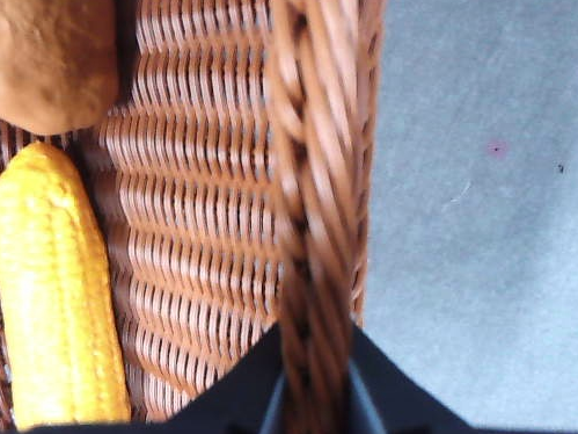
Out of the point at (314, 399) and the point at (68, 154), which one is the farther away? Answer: point at (68, 154)
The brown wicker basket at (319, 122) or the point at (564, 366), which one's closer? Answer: brown wicker basket at (319, 122)
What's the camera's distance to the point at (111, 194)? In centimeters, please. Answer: 21.0
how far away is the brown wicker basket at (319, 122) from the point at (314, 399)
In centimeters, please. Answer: 5.3
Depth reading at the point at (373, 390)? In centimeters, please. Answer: 8.9
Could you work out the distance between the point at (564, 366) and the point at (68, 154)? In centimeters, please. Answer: 29.0
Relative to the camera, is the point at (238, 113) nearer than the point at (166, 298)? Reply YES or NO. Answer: YES
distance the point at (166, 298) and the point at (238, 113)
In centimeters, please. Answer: 7.6
